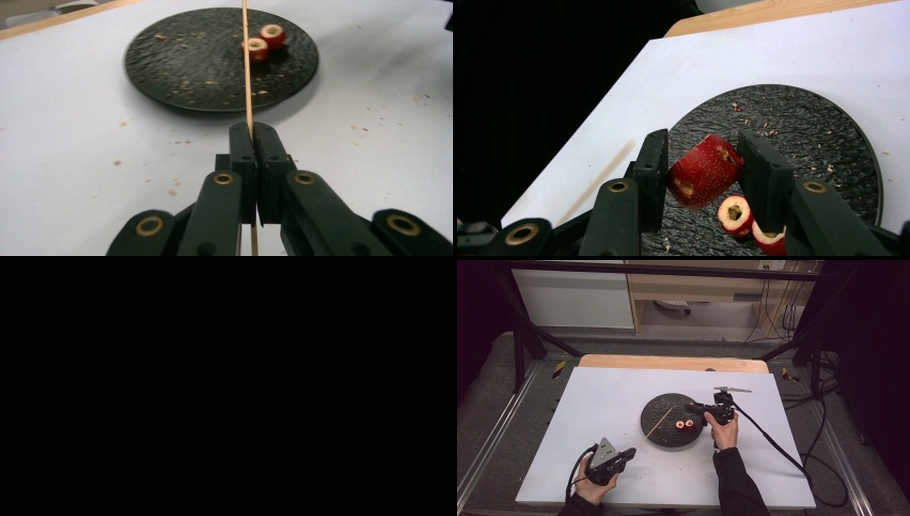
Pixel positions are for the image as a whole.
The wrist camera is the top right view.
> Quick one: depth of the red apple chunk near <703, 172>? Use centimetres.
The red apple chunk near <703, 172> sits about 9.0 cm away.
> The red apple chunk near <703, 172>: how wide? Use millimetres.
21 mm wide.
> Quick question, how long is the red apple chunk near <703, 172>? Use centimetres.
Around 3.1 cm, longest side.
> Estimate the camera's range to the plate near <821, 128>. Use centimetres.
I'd estimate 18.3 cm.
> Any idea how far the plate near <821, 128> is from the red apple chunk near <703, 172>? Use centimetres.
They're about 13.9 cm apart.
